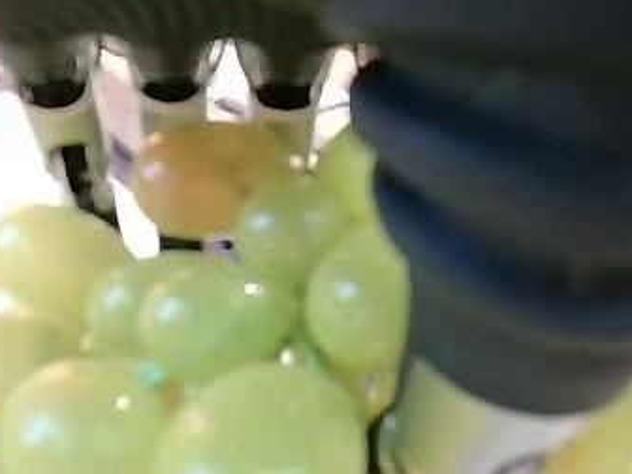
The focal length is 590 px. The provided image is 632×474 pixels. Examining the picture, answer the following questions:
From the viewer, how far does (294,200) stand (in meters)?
0.115

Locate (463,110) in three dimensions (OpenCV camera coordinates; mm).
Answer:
(13, -11, 59)

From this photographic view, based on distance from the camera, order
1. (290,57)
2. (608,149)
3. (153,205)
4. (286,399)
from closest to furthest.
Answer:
(608,149)
(286,399)
(290,57)
(153,205)

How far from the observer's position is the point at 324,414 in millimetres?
78

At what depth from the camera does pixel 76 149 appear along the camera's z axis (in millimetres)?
129

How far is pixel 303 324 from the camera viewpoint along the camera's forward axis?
101 millimetres

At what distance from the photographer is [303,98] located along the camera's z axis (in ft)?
0.425

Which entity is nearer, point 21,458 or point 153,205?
point 21,458

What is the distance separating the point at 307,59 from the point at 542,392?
0.067 m

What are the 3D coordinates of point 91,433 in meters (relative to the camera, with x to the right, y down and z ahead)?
(-0.030, 0.027, 0.073)

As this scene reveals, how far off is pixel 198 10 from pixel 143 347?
0.165ft

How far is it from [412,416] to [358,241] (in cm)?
3.4

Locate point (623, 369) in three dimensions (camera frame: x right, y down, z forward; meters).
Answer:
(0.033, 0.015, 0.067)

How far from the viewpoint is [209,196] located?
0.125 metres

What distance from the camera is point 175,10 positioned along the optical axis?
8.5cm

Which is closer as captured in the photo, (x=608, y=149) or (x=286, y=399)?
(x=608, y=149)

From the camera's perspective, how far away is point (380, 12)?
0.190ft

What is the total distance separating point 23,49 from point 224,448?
0.230 ft

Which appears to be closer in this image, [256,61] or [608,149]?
[608,149]

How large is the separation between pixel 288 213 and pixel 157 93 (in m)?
0.038

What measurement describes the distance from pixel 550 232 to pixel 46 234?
0.090 meters

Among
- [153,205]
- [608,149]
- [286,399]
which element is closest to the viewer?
[608,149]

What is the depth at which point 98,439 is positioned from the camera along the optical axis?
0.073m
